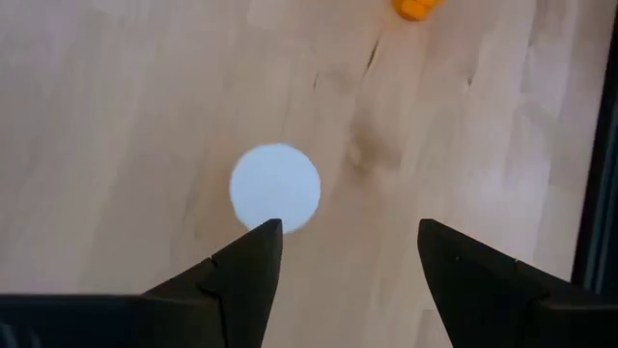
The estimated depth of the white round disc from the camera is 14.9 centimetres.
